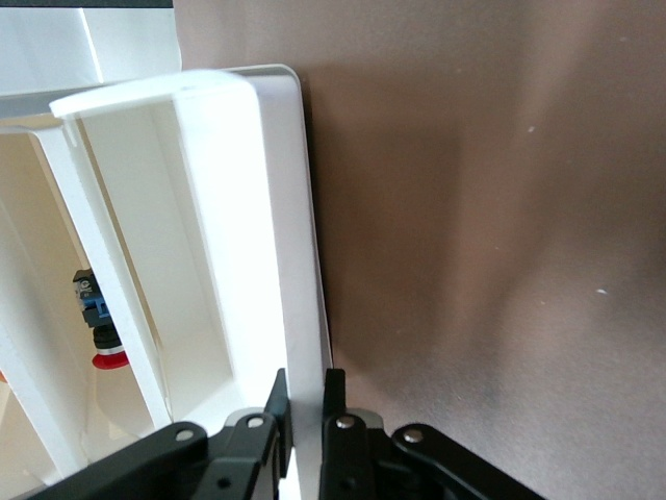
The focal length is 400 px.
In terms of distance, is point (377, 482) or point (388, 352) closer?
point (377, 482)

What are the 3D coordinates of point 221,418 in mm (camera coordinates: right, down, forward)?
(-104, 148, 364)

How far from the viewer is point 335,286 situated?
0.328 metres

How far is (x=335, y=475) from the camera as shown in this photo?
8.9cm

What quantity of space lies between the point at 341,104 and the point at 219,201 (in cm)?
10.6

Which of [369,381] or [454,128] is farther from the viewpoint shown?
[369,381]

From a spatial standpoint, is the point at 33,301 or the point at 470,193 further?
the point at 33,301

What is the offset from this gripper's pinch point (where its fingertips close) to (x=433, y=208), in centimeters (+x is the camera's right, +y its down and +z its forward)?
(5.8, -8.5, 3.4)

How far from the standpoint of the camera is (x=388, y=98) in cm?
20.8

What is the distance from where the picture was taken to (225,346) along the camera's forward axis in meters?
0.392

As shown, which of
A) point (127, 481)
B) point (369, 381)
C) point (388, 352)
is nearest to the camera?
point (127, 481)

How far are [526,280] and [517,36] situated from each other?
0.089m

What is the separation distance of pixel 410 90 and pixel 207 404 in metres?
0.322

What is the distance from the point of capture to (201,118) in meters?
0.255

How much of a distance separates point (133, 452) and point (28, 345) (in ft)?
0.835

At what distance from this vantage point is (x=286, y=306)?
0.126 metres

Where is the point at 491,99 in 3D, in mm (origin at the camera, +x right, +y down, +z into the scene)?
(59, -59, 153)

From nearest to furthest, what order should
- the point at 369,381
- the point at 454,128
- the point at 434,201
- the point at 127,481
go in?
the point at 127,481 < the point at 454,128 < the point at 434,201 < the point at 369,381

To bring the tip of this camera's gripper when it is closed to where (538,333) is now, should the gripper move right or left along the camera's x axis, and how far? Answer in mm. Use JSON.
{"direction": "right", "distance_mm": 91}

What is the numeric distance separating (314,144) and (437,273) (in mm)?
143

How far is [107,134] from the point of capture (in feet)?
0.906

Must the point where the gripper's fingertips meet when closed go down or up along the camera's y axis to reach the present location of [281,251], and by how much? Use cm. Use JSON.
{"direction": "up", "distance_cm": 6.3}

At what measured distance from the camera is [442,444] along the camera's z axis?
10.8 centimetres

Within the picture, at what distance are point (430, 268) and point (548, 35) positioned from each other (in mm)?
116

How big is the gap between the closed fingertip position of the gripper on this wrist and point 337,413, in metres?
0.042

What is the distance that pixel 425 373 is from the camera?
0.241m

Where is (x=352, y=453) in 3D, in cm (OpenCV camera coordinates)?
(0.4, 4.9, 9.8)
